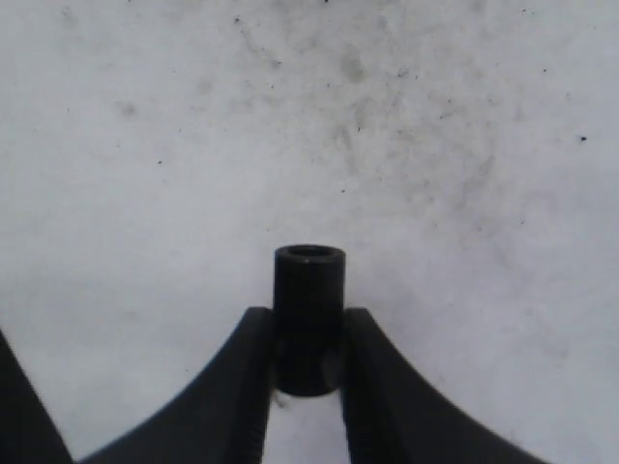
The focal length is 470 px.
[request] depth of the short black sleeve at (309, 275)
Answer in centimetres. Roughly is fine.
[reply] About 11 centimetres.
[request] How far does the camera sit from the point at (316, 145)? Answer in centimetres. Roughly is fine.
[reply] About 29 centimetres.
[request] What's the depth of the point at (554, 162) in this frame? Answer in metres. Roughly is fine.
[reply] About 0.30 metres.
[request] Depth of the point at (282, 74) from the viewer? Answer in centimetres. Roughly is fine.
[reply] About 28 centimetres.
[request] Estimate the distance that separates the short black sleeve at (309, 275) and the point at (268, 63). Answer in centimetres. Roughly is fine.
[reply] About 20 centimetres.
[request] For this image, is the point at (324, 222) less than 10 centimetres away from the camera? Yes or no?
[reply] No.
